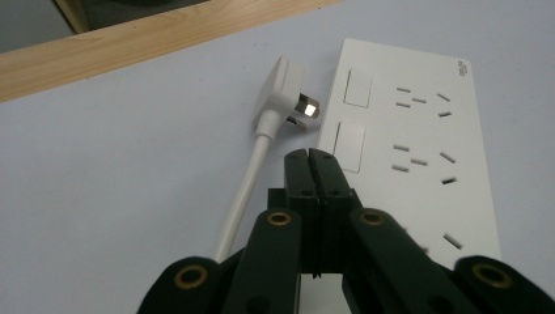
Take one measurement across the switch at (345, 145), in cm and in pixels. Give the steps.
Actual span ≈ 1.4 cm
Edges: (335, 144), (362, 148)
Span in the image = sqrt((362 - 335)^2 + (148 - 144)^2) = 27 px
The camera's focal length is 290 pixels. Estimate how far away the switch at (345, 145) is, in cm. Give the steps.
Depth = focal length * actual span / span in the image = 290 * 1.4 / 27 = 15.0 cm
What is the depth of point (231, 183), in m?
0.16
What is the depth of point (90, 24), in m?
1.26
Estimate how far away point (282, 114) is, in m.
0.16
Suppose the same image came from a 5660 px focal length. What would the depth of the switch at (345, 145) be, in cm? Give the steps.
Depth = focal length * actual span / span in the image = 5660 * 1.4 / 27 = 293.5 cm
